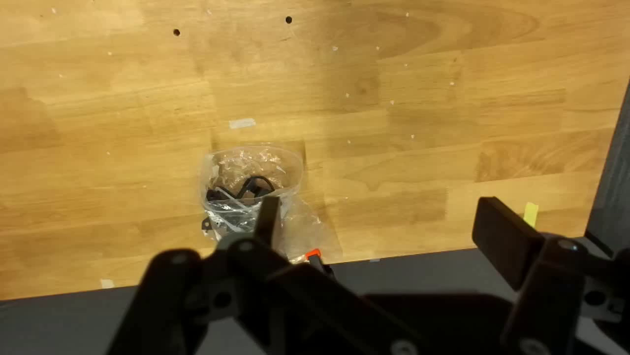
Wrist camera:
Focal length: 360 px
Between the spot at pixel <294, 239> and the spot at pixel <449, 22>, the lens is nearest to the spot at pixel <449, 22>.
The depth of the spot at pixel <553, 144> is 59.1 centimeters.
The spot at pixel <173, 193> and the spot at pixel <282, 71> are 28.1 centimeters apart.
Measured point to point, the spot at pixel <553, 144> and the spot at pixel <442, 39> are 26.2 centimeters apart.
The estimated distance from the spot at pixel <294, 239> to the spot at pixel <307, 16> is 36.3 centimeters.
Measured from the camera, the spot at pixel <173, 193> is 62.2 centimeters away.
